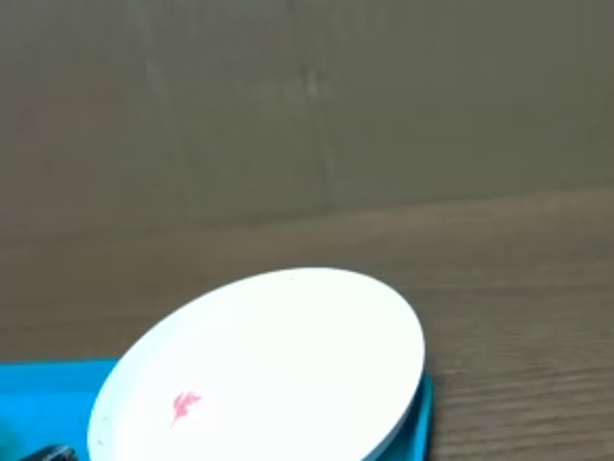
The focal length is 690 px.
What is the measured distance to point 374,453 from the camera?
0.322 metres

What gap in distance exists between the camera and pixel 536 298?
44.8cm

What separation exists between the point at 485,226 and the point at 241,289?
219 millimetres

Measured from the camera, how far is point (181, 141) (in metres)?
0.672

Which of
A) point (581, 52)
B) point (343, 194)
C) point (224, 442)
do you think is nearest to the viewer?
point (224, 442)

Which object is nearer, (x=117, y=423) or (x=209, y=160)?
(x=117, y=423)

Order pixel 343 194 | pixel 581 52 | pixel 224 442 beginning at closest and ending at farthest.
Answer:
pixel 224 442, pixel 581 52, pixel 343 194

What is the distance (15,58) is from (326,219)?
12.64 inches

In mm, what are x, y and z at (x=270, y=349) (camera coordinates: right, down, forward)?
(-21, 74, 438)

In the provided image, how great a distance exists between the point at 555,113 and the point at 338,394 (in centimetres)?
32.7

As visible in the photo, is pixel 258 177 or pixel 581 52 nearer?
pixel 581 52

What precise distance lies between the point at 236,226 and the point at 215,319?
0.232 metres

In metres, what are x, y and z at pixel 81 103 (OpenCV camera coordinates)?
(-0.206, -0.119, 0.681)

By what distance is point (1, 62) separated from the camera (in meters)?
0.685

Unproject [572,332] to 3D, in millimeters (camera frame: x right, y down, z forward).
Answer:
(163, 63, 404)

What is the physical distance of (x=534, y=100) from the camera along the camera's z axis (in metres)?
0.569

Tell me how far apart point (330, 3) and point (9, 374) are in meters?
0.369

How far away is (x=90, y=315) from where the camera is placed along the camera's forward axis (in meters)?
0.574

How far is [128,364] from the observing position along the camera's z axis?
428 millimetres

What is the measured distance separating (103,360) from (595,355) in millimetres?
311

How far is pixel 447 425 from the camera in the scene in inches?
14.10

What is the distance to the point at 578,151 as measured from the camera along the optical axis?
1.890 ft
